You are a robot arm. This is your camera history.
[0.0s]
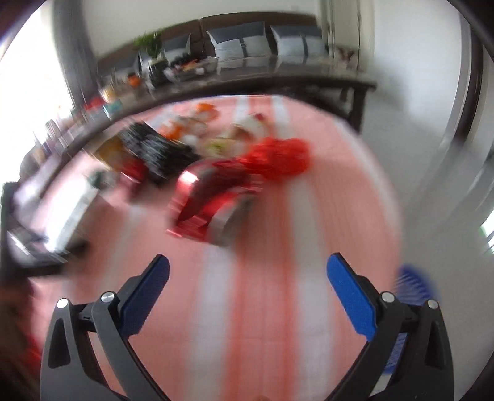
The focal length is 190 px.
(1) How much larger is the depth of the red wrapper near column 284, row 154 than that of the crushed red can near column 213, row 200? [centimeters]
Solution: 4.1 centimeters
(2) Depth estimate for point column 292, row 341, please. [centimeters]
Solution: 10.7 centimeters
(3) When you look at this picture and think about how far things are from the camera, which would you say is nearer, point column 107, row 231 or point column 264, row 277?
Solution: point column 264, row 277
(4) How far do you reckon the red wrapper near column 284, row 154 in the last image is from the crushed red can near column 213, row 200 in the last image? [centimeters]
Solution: 9.5 centimeters
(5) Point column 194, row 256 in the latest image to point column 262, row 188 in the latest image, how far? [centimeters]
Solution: 10.3 centimeters
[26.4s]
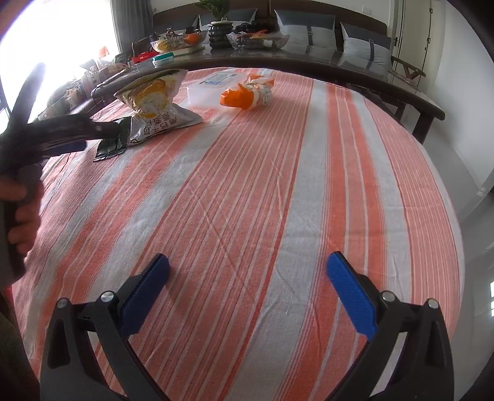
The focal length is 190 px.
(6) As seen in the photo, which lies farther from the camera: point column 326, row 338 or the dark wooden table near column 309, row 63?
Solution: the dark wooden table near column 309, row 63
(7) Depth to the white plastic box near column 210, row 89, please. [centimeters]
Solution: 21.8 centimeters
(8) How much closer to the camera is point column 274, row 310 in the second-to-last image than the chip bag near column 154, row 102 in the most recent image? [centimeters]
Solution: 3.8 centimeters
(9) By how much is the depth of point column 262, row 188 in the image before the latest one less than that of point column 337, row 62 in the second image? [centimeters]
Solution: 22.0 centimeters
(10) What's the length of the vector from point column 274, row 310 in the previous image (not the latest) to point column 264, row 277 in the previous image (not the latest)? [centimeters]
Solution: 2.9 centimeters
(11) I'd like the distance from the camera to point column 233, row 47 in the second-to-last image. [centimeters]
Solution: 137.8 centimeters
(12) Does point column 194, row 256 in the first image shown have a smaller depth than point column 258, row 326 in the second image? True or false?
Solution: false
